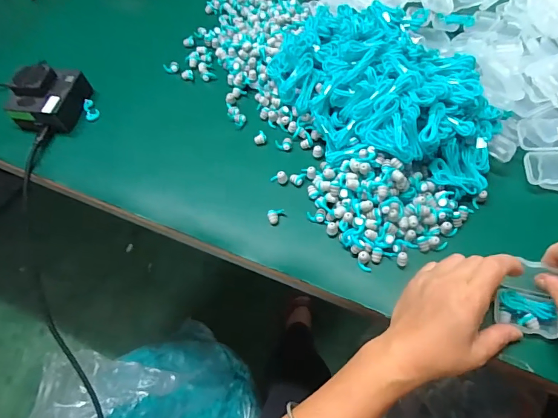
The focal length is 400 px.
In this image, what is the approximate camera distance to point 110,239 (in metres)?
1.27

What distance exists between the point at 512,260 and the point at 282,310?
2.573 ft

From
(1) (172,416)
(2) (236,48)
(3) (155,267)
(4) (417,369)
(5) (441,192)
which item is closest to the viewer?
(4) (417,369)

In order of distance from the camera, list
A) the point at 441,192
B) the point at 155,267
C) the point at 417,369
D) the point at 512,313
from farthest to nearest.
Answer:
1. the point at 155,267
2. the point at 441,192
3. the point at 512,313
4. the point at 417,369

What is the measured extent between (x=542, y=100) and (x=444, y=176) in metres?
0.18

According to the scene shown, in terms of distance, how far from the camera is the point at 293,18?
0.53m

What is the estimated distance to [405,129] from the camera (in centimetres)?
37.7

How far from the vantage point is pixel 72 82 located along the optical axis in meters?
0.53

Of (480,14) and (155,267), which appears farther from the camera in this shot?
(155,267)

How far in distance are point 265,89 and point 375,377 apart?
36.6 cm

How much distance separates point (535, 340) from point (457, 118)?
22.3 centimetres

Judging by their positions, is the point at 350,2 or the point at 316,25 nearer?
the point at 316,25

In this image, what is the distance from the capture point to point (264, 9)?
57.2 cm

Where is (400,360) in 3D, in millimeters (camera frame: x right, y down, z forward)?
(96, 118, 297)

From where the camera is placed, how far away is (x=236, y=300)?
3.629 ft

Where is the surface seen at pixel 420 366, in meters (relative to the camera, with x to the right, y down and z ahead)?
(0.110, 0.122, 0.291)

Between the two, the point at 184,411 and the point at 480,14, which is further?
the point at 184,411

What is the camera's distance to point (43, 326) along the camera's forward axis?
46.15 inches

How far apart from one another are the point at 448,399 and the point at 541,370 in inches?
22.21

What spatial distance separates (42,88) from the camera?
507 mm

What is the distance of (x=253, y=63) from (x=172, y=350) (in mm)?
631

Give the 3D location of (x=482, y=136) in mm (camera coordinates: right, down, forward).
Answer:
(219, -77, 408)

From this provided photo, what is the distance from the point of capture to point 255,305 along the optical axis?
3.563 ft
